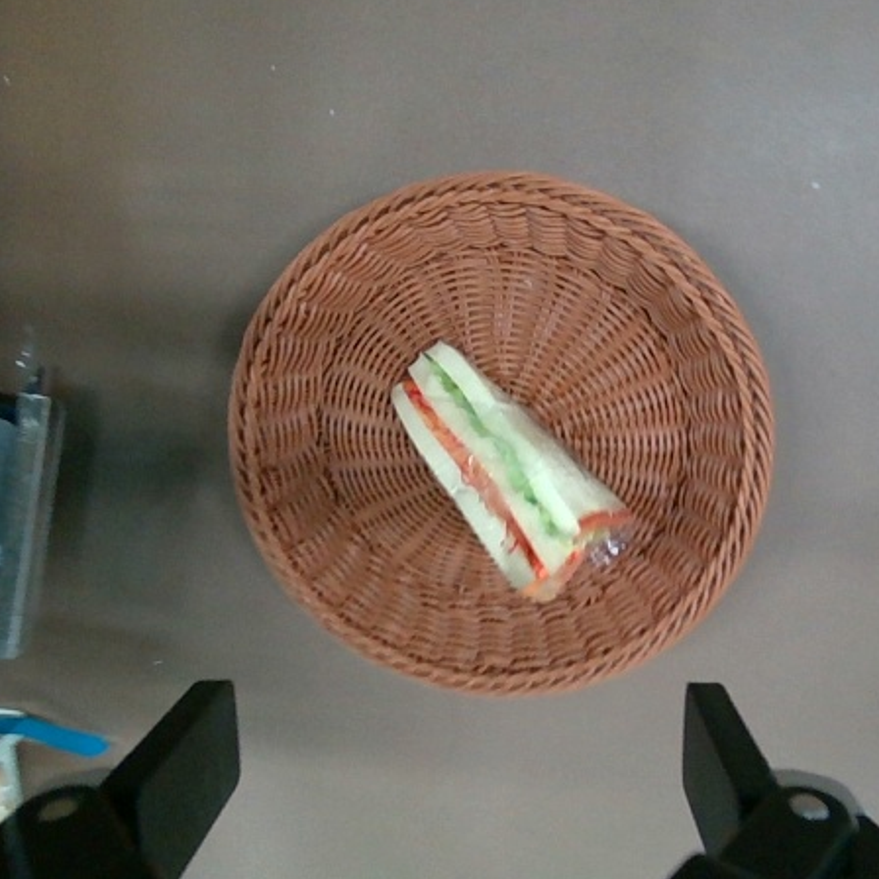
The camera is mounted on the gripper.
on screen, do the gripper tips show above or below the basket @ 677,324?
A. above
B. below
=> B
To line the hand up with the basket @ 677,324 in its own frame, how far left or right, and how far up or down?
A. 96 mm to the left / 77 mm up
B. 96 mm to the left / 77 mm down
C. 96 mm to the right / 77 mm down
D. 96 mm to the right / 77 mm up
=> D
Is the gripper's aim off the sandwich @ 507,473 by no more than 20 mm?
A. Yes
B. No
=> A
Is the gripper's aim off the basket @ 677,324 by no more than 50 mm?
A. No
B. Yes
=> A
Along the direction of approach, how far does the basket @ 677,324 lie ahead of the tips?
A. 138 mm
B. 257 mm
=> B
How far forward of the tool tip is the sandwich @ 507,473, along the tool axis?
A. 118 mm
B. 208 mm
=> B
